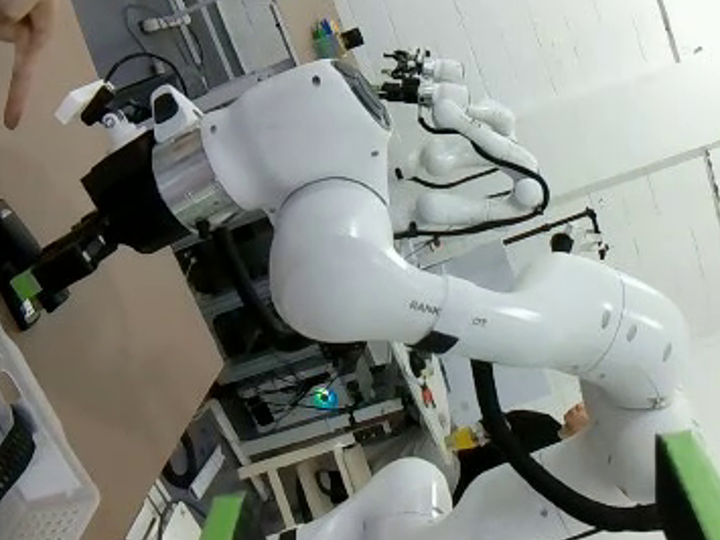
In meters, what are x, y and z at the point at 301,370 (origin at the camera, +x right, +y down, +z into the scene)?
(-0.242, 0.405, 2.967)

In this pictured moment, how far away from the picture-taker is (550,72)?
13.187 feet

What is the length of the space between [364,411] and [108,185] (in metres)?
2.468

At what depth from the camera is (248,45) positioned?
3.867m

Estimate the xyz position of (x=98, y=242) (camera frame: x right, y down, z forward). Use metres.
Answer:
(-0.214, -0.022, 0.578)

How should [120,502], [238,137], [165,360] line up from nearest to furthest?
[238,137], [120,502], [165,360]

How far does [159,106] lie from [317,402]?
8.217ft

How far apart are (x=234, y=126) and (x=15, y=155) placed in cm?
31.6

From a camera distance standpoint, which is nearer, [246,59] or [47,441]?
[47,441]

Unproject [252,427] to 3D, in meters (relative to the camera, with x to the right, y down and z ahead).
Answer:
(-0.465, 0.666, 3.078)

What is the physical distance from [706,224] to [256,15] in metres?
2.979

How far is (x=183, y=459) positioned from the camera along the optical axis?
2.499 m

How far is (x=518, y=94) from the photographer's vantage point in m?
4.099

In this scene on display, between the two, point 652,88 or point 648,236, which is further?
point 648,236

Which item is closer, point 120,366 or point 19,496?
point 19,496

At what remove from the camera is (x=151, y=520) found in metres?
0.931

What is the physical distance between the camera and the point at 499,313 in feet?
1.836

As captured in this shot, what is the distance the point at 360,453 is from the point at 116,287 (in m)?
2.407

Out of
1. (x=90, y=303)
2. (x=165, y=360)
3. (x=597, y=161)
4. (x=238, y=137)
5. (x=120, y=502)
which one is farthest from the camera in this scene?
(x=597, y=161)

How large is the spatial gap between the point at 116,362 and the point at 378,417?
222.3 cm

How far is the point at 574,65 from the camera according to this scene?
3987mm

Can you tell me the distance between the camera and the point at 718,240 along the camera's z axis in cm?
428.9

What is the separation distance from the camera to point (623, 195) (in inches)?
167.72
